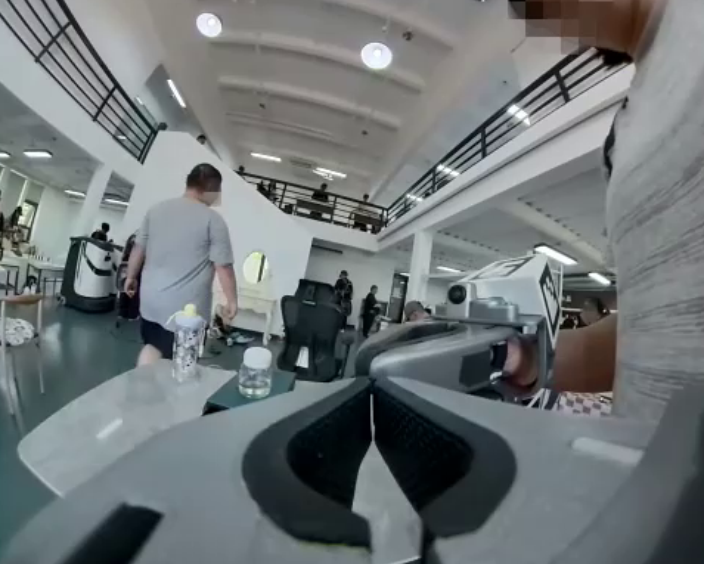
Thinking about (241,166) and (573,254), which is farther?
(241,166)

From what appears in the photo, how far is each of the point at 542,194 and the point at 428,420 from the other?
126.51 inches

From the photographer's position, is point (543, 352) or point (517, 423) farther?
point (543, 352)

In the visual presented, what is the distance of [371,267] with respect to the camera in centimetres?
606.5

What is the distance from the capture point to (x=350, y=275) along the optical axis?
6.029 meters

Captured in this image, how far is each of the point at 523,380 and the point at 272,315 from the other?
409.4cm

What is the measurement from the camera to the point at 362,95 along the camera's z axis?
4.237 metres

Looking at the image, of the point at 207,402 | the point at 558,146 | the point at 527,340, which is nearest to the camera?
the point at 527,340

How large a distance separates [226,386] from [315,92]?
6.210 m

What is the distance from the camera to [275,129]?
569.1 cm

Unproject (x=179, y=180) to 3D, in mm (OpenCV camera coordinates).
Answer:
(-3272, -1823, 3390)

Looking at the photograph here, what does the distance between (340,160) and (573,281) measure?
7.014 meters

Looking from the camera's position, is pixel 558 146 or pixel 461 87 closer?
pixel 558 146

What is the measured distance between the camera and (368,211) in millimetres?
5898

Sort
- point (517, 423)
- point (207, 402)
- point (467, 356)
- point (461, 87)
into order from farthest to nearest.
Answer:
point (461, 87) > point (207, 402) > point (467, 356) > point (517, 423)

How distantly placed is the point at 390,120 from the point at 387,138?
23.51 inches

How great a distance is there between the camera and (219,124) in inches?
202.52

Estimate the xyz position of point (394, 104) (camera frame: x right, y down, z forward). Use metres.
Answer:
(0.957, -4.244, 4.313)

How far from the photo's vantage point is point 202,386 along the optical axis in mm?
605

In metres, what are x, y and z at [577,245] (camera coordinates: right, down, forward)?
(3.773, -0.551, 2.642)

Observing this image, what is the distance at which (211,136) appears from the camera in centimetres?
508.8

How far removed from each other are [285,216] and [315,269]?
194.6 cm

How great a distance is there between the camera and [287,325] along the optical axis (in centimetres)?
176.4
